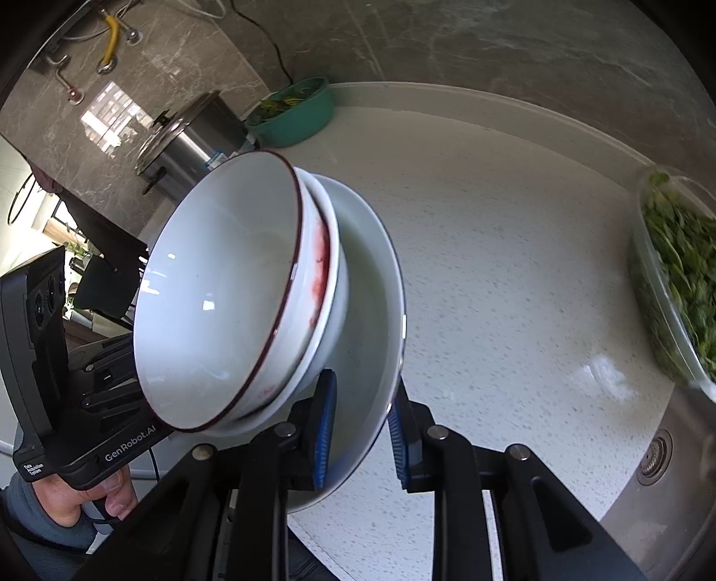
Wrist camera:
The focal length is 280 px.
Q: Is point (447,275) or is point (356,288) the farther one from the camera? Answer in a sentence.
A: That would be point (447,275).
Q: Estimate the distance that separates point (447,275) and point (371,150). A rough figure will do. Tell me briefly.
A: approx 25 centimeters
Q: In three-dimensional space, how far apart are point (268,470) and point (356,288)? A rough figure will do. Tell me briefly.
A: Roughly 8 centimeters.
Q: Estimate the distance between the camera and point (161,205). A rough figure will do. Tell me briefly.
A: About 59 centimeters from the camera.
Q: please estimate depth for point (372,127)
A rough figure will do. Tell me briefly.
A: Estimated at 39 centimeters.
